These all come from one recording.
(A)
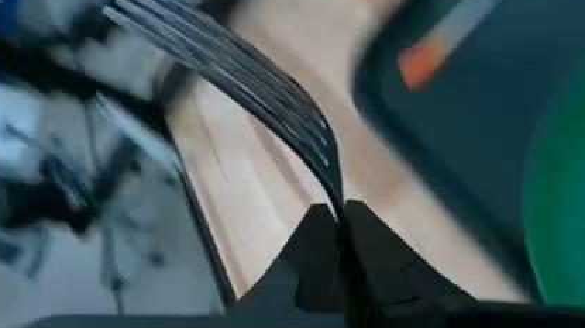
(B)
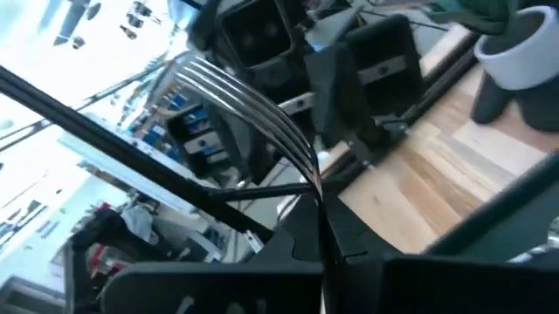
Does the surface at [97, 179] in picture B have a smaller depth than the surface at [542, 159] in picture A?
No.
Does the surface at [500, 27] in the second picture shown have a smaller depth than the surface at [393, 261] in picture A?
No.
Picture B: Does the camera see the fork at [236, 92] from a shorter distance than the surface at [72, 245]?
Yes.
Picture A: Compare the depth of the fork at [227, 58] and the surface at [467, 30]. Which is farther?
The surface at [467, 30].
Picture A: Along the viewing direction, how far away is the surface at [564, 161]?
0.309 metres.
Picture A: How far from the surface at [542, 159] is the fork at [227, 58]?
0.280 metres.
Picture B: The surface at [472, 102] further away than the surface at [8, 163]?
No.
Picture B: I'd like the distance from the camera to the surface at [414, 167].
0.588 metres.
